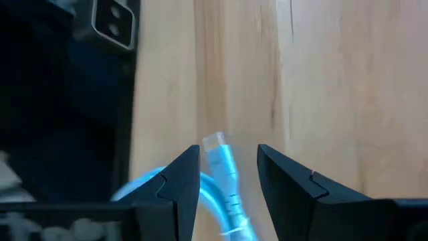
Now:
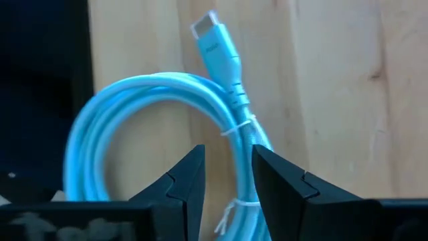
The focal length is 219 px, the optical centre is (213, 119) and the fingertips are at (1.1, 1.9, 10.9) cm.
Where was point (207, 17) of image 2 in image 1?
[215, 138]
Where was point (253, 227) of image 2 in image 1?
out of view
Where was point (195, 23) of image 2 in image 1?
[206, 138]
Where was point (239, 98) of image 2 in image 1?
[234, 208]
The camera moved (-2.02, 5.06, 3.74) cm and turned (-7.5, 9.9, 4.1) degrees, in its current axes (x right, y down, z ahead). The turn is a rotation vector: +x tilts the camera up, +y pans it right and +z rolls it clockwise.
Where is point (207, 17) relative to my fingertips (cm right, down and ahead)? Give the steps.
Match in image 1: (215, 138)
Lens distortion: small
Without the rotation = (215, 138) rotated by (7.5, -9.9, -4.1) degrees = (177, 110)
Parallax in y = 110 - 17 = 93 px
Pixels from centre = 110 - 119 = -9 px
Depth = (focal length · move down - pixels from centre · move ahead) / parallax = (219 · 5.06 - (-9) · 3.74) / 93 = (1108.14 - (-33.66)) / 93 = 1141.8 / 93 = 12.3 cm
Right of the camera = (x - centre x) · depth / focal length = (207 - 213) · 12.3 / 219 = -0.3 cm
Down from the camera = (y - centre y) · depth / focal length = (17 - 119) · 12.3 / 219 = -5.7 cm
From the fingertips = (right, down, depth) - fingertips = (-0.3, -5.7, 12.3) - (1.1, 1.9, 10.9) = (-1.4, -7.6, 1.4) cm
Is that point where the fingertips would close? no
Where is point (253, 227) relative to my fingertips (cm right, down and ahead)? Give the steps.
Match in image 1: out of view, so can't triangulate
Estimated depth ≈ 11.4 cm
Right of the camera = (x - centre x) · depth / focal length = (253 - 213) · 11.4 / 219 = 2.1 cm
Down from the camera = (y - centre y) · depth / focal length = (227 - 119) · 11.4 / 219 = 5.6 cm
From the fingertips = (right, down, depth) - fingertips = (2.1, 5.6, 11.4) - (1.1, 1.9, 10.9) = (1.0, 3.7, 0.5) cm
Is that point where the fingertips would close? no
